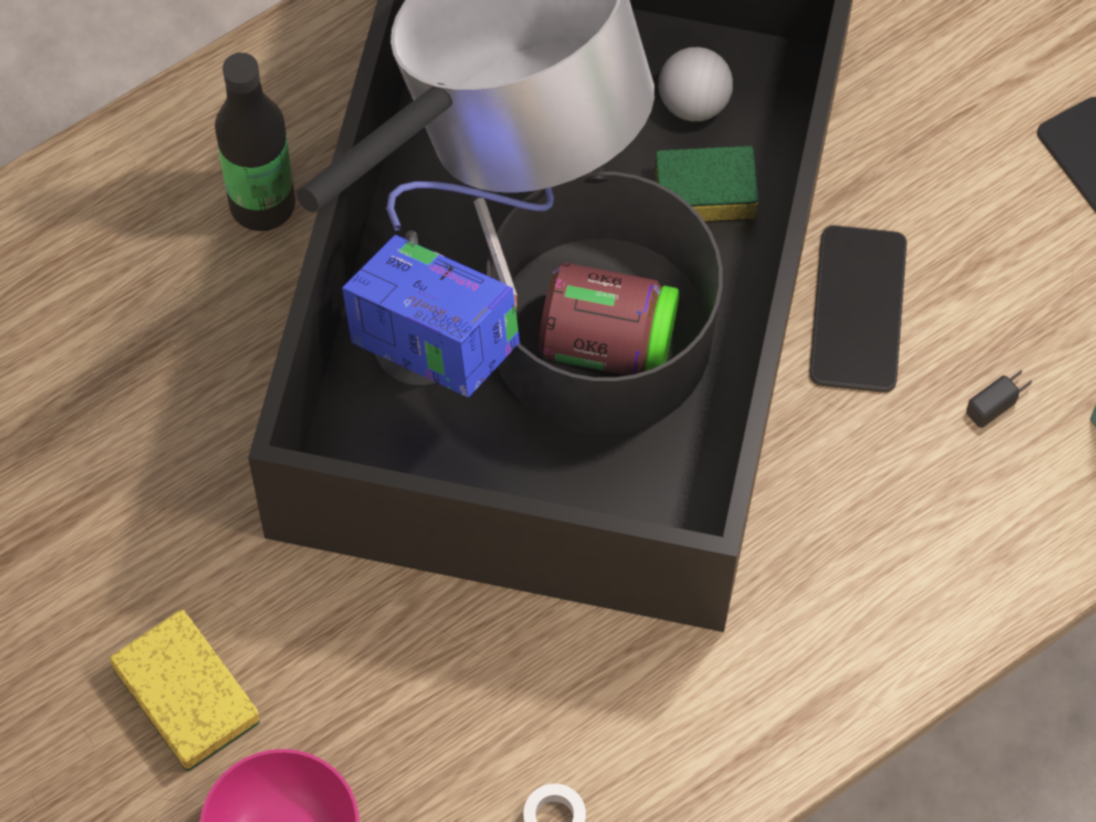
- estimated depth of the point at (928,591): 260 centimeters
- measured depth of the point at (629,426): 264 centimeters
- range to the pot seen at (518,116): 248 centimeters
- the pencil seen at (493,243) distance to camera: 259 centimeters
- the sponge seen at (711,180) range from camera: 272 centimeters
